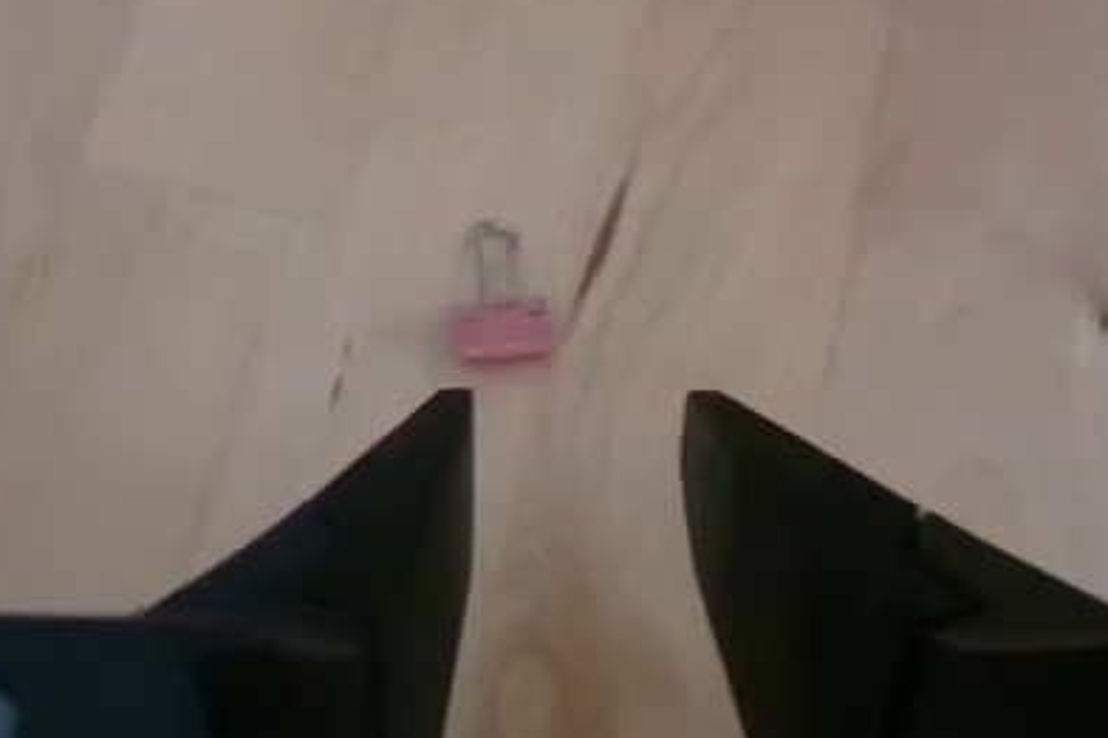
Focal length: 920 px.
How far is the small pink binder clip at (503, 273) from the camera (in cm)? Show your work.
Physical size ≈ 2.5 cm
Endpoints: (503, 224), (503, 360)
Size in the image = 360 - 224 = 136 px
Depth = focal length · physical size / size in the image = 920 · 2.5 / 136 = 16.9 cm
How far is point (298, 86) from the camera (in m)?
0.173
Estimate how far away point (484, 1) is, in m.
0.178
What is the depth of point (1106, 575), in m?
0.149
